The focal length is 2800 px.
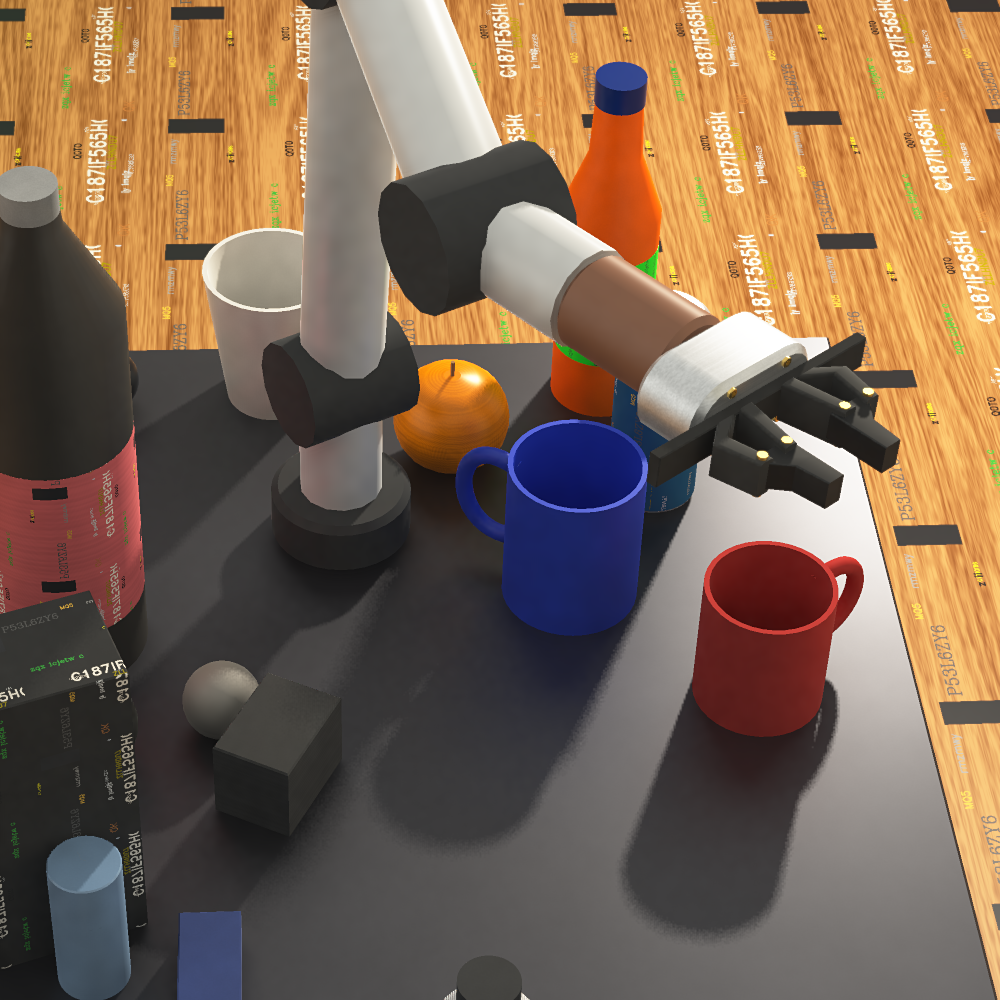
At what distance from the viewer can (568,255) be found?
1204 millimetres

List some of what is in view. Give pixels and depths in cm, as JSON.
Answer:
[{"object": "cylinder", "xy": [89, 917], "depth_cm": 134.8}, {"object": "ball", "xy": [216, 696], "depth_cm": 149.7}]

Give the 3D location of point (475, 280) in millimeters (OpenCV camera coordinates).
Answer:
(-11, -96, 1229)

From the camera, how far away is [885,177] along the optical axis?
118.62 inches

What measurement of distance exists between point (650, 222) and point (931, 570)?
0.98 metres

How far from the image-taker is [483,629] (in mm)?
1596

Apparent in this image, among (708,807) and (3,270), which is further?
(708,807)

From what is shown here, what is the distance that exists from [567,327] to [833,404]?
123mm

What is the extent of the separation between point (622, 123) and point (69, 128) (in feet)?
5.00

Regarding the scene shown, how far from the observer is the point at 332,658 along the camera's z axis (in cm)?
157.4

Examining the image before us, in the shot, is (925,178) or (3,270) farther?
(925,178)

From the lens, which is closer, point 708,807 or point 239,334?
point 708,807

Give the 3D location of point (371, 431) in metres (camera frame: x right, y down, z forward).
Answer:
(-0.073, -0.039, 1.585)

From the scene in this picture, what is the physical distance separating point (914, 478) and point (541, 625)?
1.12 meters

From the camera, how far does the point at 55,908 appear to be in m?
1.35

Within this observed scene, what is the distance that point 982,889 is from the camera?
7.469ft

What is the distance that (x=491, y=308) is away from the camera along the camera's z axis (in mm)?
2820

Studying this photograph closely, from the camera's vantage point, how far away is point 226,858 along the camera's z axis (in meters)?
1.46
